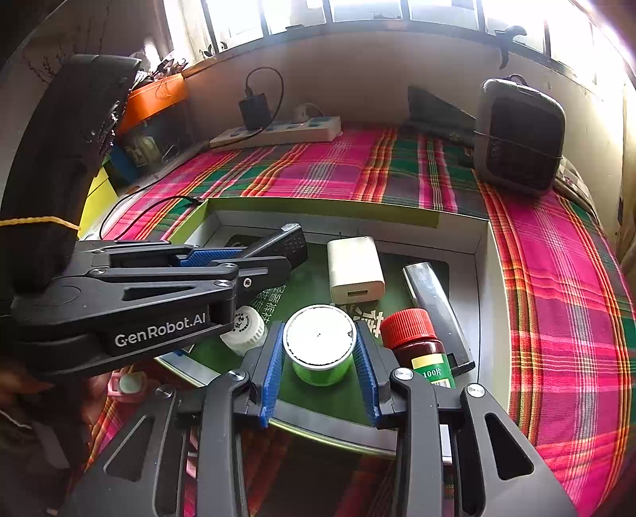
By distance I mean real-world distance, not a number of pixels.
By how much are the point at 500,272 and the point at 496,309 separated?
0.02 metres

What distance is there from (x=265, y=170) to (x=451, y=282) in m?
0.27

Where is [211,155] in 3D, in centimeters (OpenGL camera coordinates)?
(-21.1, 22.6, -42.5)

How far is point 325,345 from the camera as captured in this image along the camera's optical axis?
0.344ft

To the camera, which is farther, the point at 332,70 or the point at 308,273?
the point at 332,70

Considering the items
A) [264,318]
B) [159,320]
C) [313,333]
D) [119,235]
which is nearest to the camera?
[159,320]

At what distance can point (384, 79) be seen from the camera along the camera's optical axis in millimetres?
329

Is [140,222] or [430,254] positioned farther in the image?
[140,222]

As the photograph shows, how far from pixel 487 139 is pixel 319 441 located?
1.000 ft

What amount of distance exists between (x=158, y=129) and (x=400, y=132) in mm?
531

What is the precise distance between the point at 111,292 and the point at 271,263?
0.09 metres

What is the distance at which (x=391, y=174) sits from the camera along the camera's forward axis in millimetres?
259

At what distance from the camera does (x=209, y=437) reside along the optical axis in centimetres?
4.9

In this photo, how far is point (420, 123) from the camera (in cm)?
35.2

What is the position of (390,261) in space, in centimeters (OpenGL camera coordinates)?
(5.3, 0.4, -17.1)

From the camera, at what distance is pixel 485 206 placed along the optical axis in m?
0.20

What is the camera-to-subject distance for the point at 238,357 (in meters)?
0.14

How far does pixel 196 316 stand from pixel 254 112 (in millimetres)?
434

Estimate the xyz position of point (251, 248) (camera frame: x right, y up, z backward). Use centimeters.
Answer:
(-4.2, 1.2, -15.2)

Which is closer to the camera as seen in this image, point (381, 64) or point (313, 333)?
point (313, 333)

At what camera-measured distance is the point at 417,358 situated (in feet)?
0.31

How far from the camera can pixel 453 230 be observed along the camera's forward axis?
15.2cm

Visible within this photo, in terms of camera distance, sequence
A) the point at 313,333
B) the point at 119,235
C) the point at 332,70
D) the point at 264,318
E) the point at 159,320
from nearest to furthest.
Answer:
the point at 159,320
the point at 313,333
the point at 264,318
the point at 119,235
the point at 332,70
